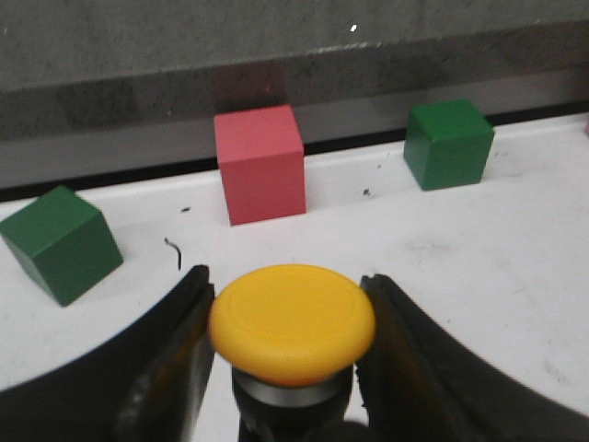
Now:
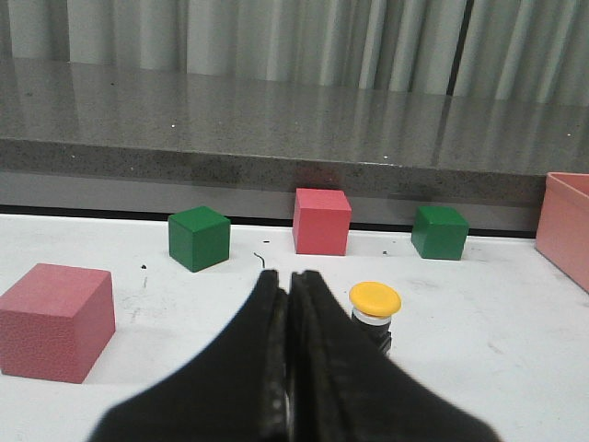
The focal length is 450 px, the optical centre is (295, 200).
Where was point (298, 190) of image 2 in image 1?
[217, 120]
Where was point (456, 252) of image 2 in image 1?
[474, 173]
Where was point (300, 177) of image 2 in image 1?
[217, 95]
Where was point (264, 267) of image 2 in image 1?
[180, 267]
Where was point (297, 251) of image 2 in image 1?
[232, 222]
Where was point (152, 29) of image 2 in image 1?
out of view
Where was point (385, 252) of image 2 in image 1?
[366, 192]
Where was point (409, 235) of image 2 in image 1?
[402, 147]
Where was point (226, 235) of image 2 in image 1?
[102, 234]
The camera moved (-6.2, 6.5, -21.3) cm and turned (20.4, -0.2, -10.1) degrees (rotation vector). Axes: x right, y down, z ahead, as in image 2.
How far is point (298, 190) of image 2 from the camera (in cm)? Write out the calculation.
Same point in image 1: (217, 120)
Lens distortion: small
Corrected for the turn = (217, 120) rotated by (-20.4, 0.2, 10.1) degrees = (220, 269)
Shift in y = 269 − 190 = 79 px
Pixels from centre = 269 − 200 = 69 px
Depth = (focal length × move down − pixels from centre × move ahead) ÷ shift = (450 × 6.5 − 69 × (-21.3)) ÷ 79 = (2925 − (-1469.7)) ÷ 79 = 4394.7 ÷ 79 = 55.6 cm
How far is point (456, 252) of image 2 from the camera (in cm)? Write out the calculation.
Same point in image 1: (474, 173)
Lens distortion: small
Corrected for the turn = (474, 173) rotated by (-20.4, 0.2, 10.1) degrees = (473, 371)
Shift in y = 371 − 252 = 119 px
Pixels from centre = 371 − 200 = 171 px
Depth = (focal length × move down − pixels from centre × move ahead) ÷ shift = (450 × 6.5 − 171 × (-21.3)) ÷ 119 = (2925 − (-3642.3)) ÷ 119 = 6567.3 ÷ 119 = 55.2 cm
